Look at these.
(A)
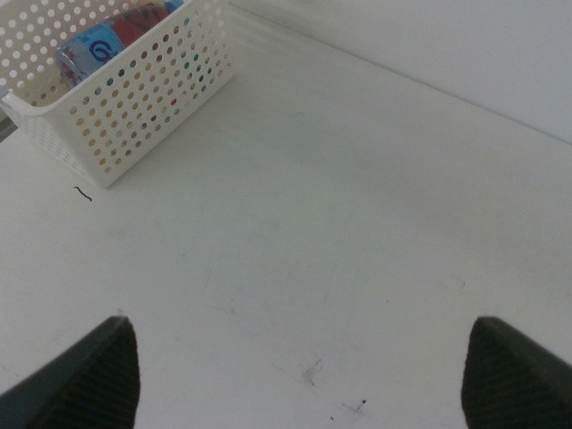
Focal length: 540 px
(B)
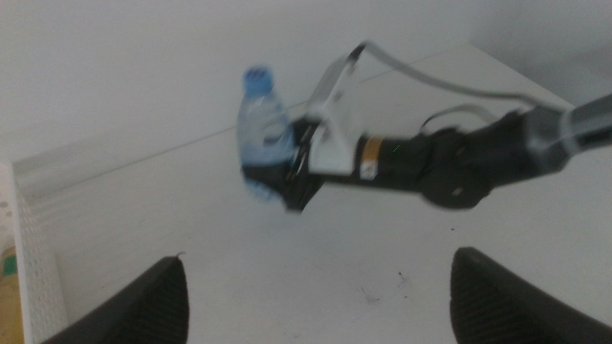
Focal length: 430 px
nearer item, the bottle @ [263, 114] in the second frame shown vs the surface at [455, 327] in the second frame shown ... The surface at [455, 327] in the second frame shown.
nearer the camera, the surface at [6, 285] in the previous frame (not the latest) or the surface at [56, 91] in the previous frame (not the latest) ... The surface at [6, 285] in the previous frame (not the latest).
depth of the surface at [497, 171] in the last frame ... 14.7 inches.
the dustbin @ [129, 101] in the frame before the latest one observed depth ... 22.2 inches.
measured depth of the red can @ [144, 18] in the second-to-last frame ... 24.3 inches.
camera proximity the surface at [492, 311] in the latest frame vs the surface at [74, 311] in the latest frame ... The surface at [492, 311] in the latest frame.
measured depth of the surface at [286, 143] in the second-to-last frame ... 24.8 inches.
